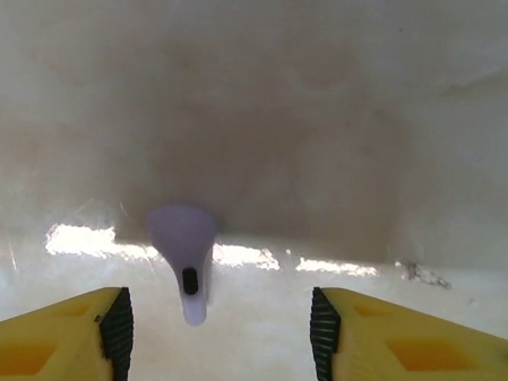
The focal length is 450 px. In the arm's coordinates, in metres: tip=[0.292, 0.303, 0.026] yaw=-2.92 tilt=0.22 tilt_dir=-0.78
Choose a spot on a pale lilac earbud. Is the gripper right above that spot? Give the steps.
Pale lilac earbud: at (184, 259)
Going straight down, the gripper lands at: (230, 267)
Offset right in the picture ≈ -0.011 m
Offset up in the picture ≈ 0.003 m
Picture right, in the arm's axes = (cos(yaw), sin(yaw)) = (cos(-2.92), sin(-2.92)) = (-0.976, -0.220)
Picture up, in the arm's axes = (-sin(yaw), cos(yaw)) = (0.220, -0.976)
Move = offset right · picture right + offset up · picture up = -0.011 · (-0.976, -0.220) + 0.003 · (0.220, -0.976) = (0.011, -0.001) m
Target = tip + move = (0.292, 0.303) + (0.011, -0.001) = (0.303, 0.302) m
Distance to move = √(0.011² + (-0.001)²) = 0.011 m
Lined up (within 0.02 m)? 0.011 < 0.02, so yes
